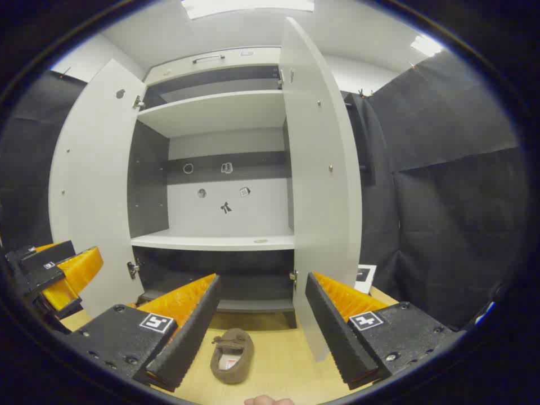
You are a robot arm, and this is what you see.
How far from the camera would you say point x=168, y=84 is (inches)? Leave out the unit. 17.5
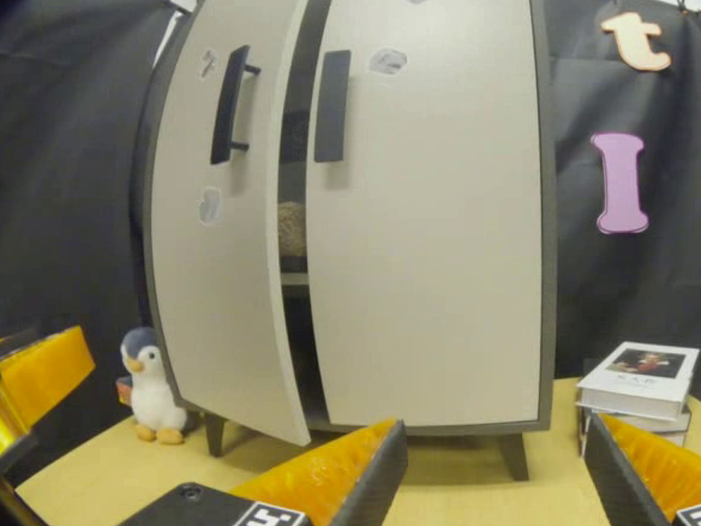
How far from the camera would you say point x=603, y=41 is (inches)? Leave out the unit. 29.6
